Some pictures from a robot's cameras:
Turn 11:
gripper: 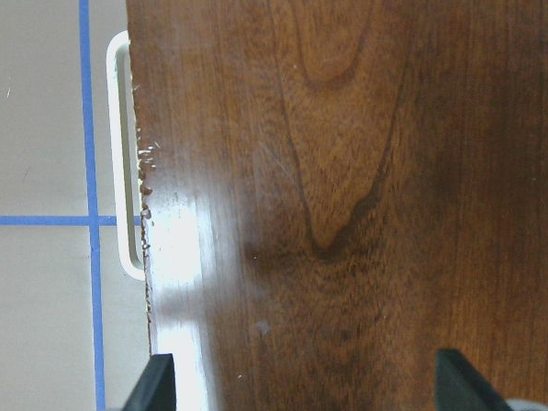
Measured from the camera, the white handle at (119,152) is 0.285 meters away.
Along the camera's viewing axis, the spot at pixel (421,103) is 0.223 meters out.
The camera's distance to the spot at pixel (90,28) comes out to 0.433 meters.
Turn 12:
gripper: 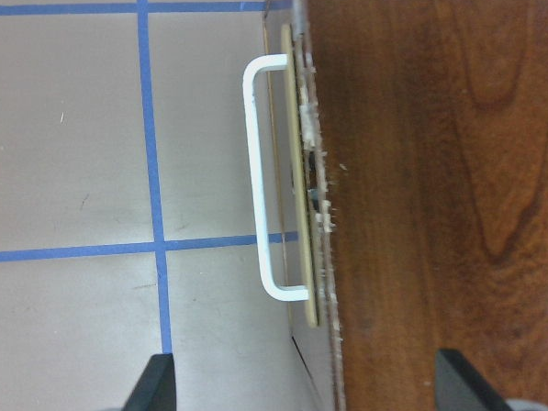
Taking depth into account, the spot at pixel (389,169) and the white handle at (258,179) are 0.089 meters apart.
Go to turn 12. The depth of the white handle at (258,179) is 0.287 meters.
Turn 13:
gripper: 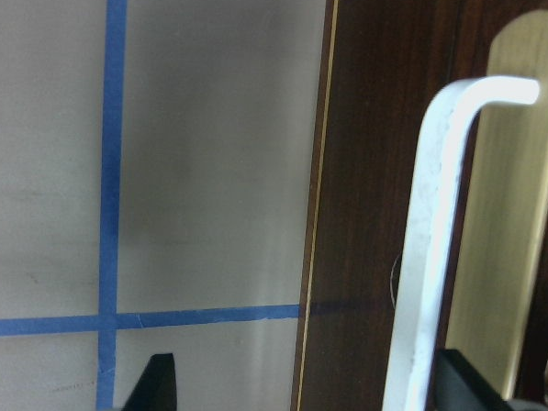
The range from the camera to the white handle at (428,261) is 0.128 meters.
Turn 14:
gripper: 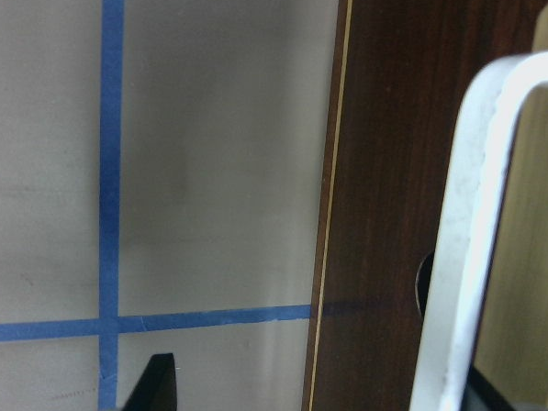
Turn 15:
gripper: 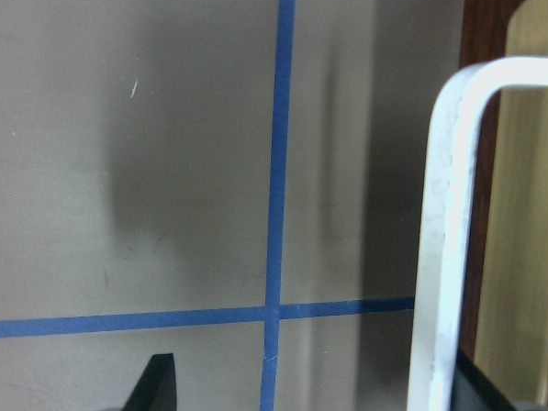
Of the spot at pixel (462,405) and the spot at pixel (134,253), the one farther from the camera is the spot at pixel (134,253).
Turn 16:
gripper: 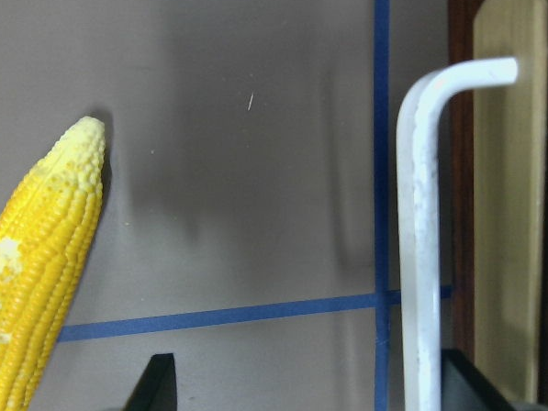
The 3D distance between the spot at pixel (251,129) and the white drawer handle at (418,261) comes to 0.154 meters.
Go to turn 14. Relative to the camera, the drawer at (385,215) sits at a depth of 0.210 meters.
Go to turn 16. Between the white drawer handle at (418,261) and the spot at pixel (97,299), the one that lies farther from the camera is the spot at pixel (97,299).
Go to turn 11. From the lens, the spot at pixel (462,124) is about 0.223 meters away.
